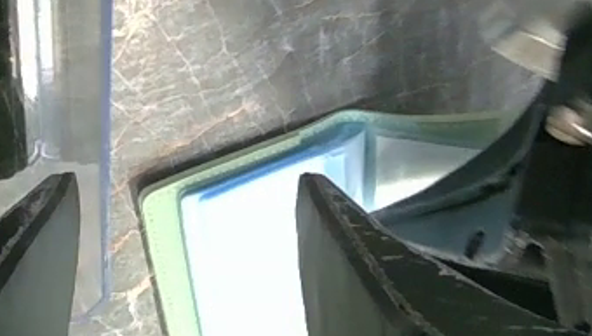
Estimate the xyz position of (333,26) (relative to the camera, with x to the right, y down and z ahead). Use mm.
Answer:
(11, -46, 244)

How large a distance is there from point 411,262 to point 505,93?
216 mm

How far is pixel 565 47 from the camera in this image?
115 millimetres

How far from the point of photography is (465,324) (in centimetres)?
8.2

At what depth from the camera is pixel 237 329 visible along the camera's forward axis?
0.306m

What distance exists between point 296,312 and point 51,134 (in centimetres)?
14.1

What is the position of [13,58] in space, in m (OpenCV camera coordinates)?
(-0.075, -0.029, 0.190)

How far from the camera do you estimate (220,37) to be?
8.85 inches

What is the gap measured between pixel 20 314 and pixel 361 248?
4.6 centimetres

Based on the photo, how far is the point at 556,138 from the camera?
17.1 centimetres

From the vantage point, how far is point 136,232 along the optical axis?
253 millimetres

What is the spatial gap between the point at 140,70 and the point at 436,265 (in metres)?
0.138

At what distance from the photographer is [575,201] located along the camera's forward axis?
6.31 inches

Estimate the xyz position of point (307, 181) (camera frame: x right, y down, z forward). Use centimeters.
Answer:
(0.2, 0.2, 14.4)

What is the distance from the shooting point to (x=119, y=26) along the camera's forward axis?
0.206m

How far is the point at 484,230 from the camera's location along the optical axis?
201 millimetres
